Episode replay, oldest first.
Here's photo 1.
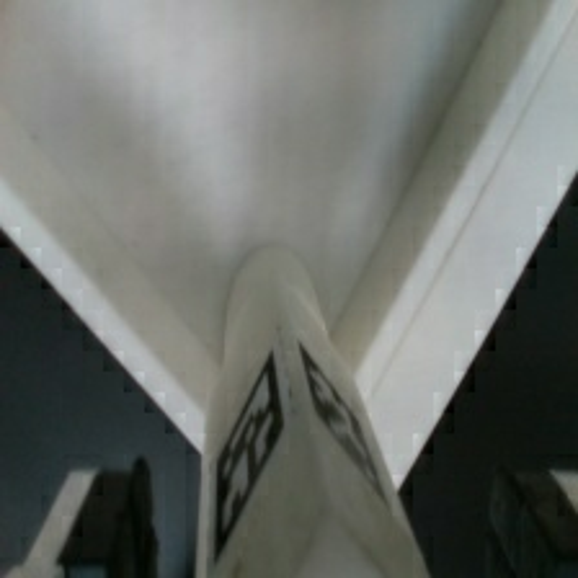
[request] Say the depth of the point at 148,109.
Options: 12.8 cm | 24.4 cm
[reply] 12.8 cm
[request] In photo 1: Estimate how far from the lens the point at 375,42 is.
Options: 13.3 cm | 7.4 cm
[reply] 13.3 cm
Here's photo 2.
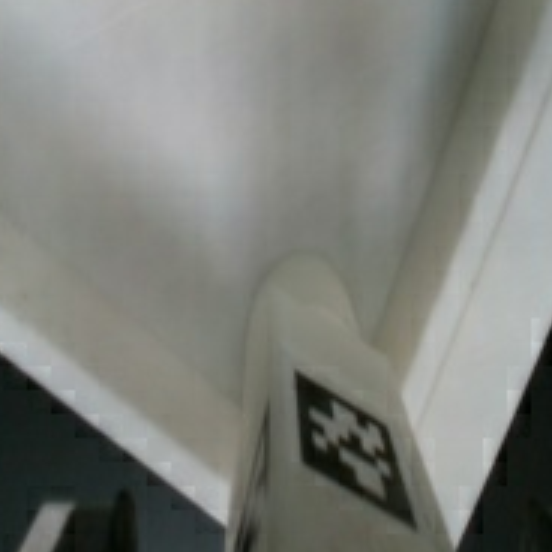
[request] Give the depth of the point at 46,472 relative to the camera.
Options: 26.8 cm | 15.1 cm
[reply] 15.1 cm
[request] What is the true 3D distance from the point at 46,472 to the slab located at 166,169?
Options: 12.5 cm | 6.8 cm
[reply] 6.8 cm
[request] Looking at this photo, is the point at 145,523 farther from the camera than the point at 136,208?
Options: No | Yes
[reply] Yes
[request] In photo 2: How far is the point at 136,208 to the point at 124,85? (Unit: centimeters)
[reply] 1.9 cm
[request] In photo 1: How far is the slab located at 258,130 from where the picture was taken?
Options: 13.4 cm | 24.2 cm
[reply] 13.4 cm
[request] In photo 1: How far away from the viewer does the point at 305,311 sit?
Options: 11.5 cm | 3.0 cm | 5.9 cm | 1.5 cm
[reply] 11.5 cm
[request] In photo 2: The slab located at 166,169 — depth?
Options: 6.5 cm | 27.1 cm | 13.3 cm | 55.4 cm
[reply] 13.3 cm
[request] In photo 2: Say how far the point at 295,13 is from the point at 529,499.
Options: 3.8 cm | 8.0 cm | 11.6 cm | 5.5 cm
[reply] 11.6 cm
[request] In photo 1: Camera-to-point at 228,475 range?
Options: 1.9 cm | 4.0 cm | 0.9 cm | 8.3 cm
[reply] 8.3 cm
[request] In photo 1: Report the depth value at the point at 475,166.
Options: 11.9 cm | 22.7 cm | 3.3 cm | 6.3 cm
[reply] 11.9 cm
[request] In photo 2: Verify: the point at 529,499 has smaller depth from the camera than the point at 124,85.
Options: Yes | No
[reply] No
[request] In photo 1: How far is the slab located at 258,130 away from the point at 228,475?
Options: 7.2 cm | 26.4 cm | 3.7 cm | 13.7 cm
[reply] 7.2 cm
